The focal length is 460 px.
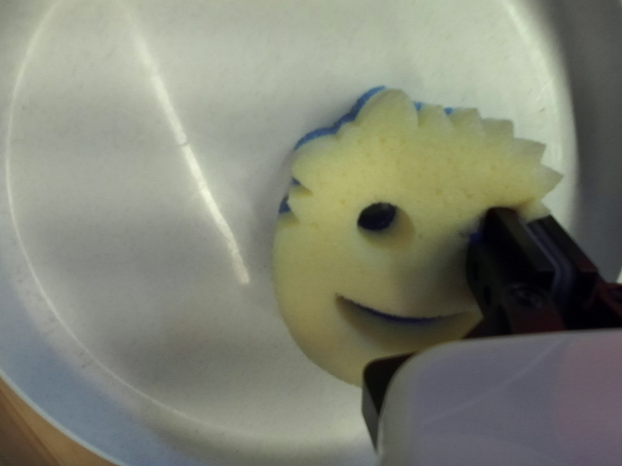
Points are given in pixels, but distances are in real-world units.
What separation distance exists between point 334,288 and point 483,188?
59mm

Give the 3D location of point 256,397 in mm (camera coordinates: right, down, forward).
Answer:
(-25, 76, 211)

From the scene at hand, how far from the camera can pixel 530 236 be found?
0.416 ft

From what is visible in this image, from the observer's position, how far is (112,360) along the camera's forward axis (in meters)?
0.201

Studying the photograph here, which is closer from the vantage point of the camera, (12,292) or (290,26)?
(290,26)

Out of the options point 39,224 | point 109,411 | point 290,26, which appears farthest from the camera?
point 109,411

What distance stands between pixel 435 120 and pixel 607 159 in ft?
0.267

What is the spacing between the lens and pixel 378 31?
161 mm

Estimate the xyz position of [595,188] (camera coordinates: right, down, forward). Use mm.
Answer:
(112, -17, 176)

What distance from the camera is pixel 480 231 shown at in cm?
14.6

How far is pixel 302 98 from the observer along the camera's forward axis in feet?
0.551

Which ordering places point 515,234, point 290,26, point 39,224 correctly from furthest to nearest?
point 39,224
point 290,26
point 515,234

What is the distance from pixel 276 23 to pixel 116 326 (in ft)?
0.450

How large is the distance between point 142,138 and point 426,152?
10.3 centimetres

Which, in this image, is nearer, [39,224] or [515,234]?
[515,234]

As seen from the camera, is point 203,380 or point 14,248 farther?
point 203,380

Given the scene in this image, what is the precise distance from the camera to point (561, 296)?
0.380ft

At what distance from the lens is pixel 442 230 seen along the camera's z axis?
0.147m

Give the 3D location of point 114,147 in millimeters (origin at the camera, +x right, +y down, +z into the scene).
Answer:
(-72, -31, 172)

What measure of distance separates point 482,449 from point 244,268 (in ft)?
0.458

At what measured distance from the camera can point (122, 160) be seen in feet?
0.569

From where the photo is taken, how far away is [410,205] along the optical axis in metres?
0.145

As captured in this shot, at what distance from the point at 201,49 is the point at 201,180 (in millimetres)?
46
